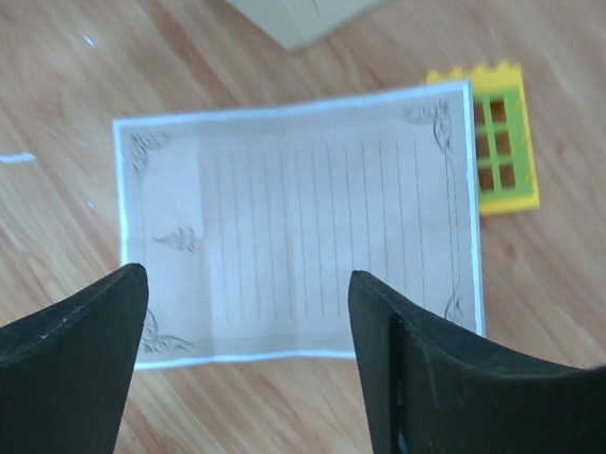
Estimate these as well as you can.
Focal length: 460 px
The z-distance from the camera to the spot at pixel (x=13, y=227) is 0.333 meters.
Looking through the camera, the spot at pixel (x=549, y=146) is about 0.349 meters away.
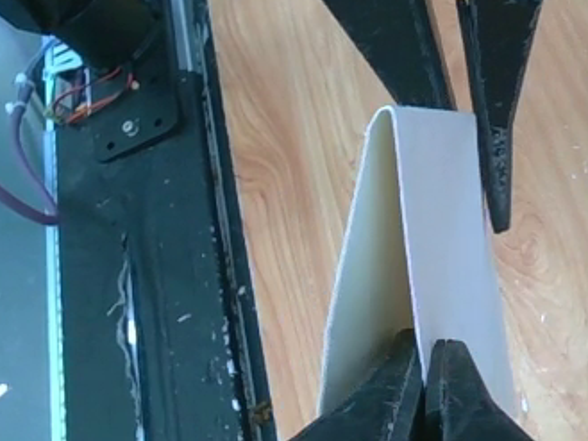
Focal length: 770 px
The z-distance from the camera to the spot at pixel (x=215, y=188) is 0.530 meters.
Looking through the camera, the spot at pixel (x=235, y=79) is about 0.564 meters away.
